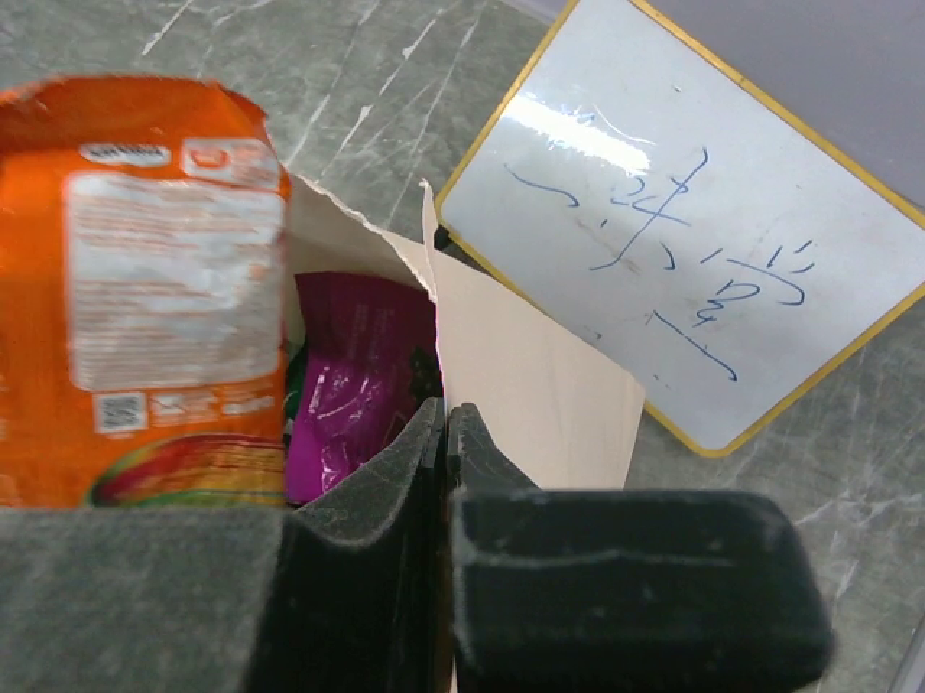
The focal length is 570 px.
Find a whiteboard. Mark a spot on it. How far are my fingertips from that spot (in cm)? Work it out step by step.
Where the fingertips would meet: at (461, 406), depth ≈ 14.9 cm
Whiteboard: at (680, 223), depth ≈ 39.5 cm
Ahead = object depth − fingertip depth = 39.5 − 14.9 = 24.6 cm
Right of the fingertips ≈ 14.7 cm
Down from the fingertips ≈ -10.0 cm
Straight-line distance = √(ahead² + right² + down²) = √(24.6² + 14.7² + (-10.0)²) = 30.4 cm
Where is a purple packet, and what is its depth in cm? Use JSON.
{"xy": [370, 325], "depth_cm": 29.7}
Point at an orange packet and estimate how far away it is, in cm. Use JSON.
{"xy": [146, 184], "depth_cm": 15.7}
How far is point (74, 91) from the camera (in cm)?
15.2
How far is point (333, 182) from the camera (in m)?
0.51
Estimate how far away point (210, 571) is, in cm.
3.2
